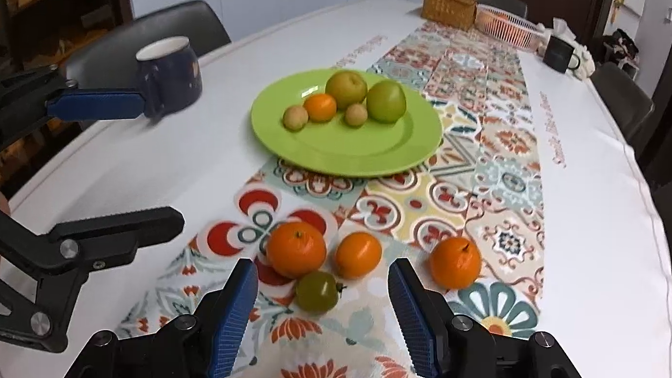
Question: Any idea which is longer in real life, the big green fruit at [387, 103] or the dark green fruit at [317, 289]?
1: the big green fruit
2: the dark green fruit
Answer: 1

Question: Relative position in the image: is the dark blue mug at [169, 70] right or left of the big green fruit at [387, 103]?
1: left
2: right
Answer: 1

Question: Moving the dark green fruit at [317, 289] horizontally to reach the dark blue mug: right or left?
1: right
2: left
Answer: 2

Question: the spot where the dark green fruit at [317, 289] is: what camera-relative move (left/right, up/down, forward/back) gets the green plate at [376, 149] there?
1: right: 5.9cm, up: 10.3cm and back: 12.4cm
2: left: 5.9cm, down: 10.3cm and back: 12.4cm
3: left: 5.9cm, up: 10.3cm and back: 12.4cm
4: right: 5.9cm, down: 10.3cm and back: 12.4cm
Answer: 2

